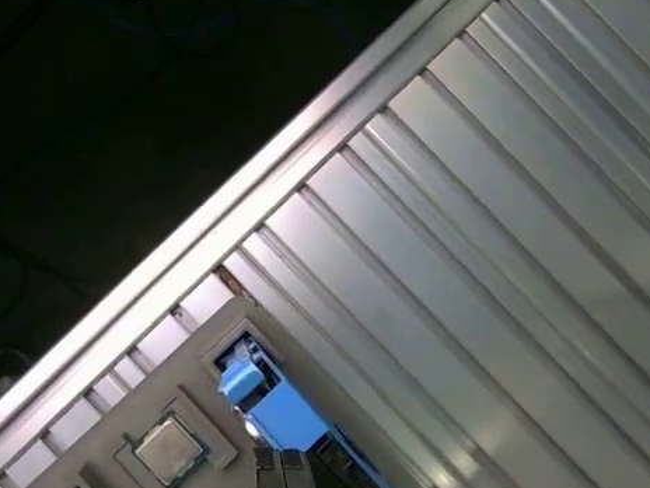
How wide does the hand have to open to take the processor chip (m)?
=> Somewhere near 0.033 m.
